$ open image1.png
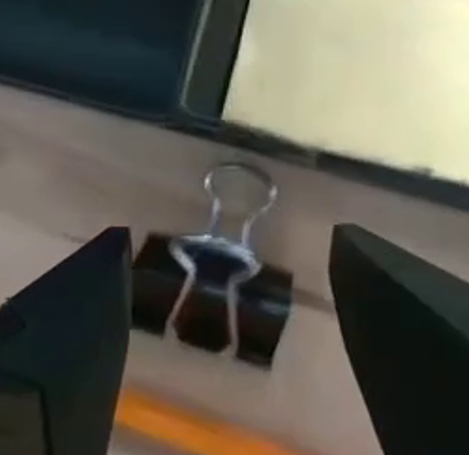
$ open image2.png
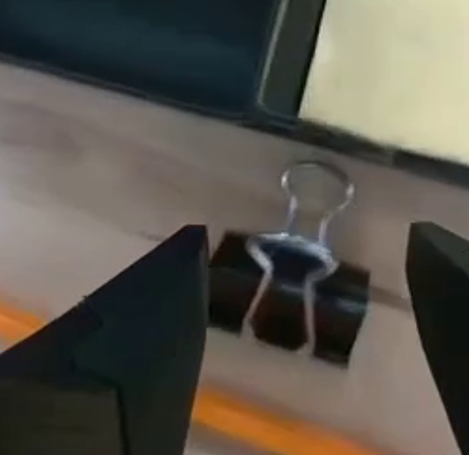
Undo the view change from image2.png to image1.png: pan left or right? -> left
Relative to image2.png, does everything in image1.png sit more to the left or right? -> left
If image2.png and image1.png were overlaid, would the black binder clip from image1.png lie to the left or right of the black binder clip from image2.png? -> left
